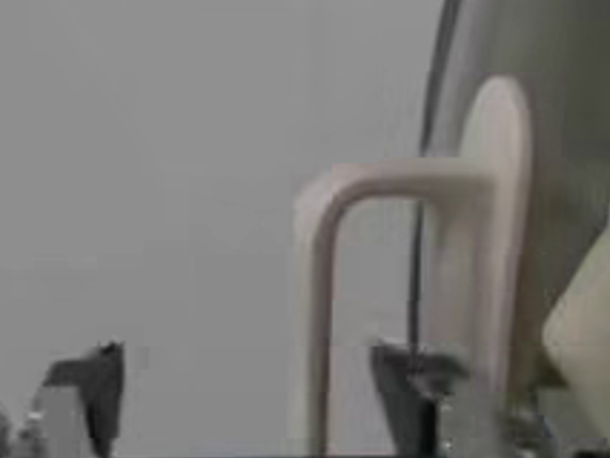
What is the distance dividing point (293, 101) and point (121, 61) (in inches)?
3.64

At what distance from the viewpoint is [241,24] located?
48.7 cm

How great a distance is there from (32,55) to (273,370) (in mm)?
211

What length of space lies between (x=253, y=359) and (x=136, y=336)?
0.064m

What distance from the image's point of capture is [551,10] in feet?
1.020

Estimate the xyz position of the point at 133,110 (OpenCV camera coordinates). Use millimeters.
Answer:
(-91, -62, 487)

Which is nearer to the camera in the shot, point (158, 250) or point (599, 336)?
point (599, 336)

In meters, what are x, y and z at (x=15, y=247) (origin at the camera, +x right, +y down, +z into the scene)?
(-0.154, 0.010, 0.489)

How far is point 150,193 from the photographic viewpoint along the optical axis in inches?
19.49

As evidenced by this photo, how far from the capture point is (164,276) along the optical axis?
0.503 meters

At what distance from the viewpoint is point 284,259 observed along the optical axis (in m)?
0.511

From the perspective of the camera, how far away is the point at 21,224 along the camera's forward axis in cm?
48.8

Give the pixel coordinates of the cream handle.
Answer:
(325,287)

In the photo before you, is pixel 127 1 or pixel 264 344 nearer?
pixel 127 1

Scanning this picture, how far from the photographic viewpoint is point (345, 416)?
0.533 m

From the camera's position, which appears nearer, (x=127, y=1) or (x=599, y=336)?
(x=599, y=336)

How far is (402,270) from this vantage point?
20.65 inches

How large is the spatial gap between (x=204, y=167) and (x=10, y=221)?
0.351ft
